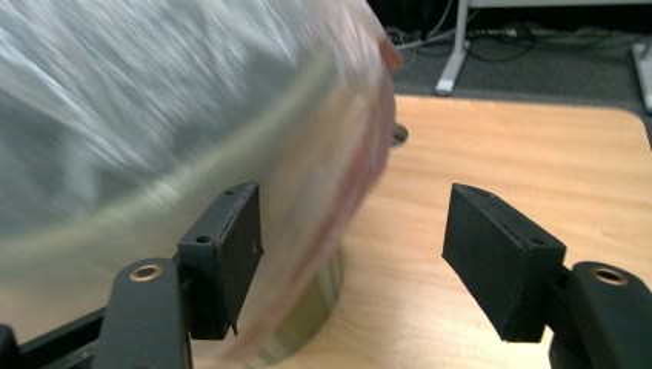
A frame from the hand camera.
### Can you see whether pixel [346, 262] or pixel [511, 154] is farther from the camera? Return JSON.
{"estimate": "pixel [511, 154]"}

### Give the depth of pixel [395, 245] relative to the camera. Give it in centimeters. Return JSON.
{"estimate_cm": 29.6}

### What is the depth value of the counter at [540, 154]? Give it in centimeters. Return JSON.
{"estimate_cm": 33.4}

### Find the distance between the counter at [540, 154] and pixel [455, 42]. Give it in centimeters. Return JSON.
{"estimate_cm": 148.4}

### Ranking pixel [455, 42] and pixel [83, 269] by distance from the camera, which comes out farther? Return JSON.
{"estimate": "pixel [455, 42]"}

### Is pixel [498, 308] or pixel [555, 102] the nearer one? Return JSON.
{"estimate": "pixel [498, 308]"}

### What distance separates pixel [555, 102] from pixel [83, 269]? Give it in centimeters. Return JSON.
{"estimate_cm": 158.8}

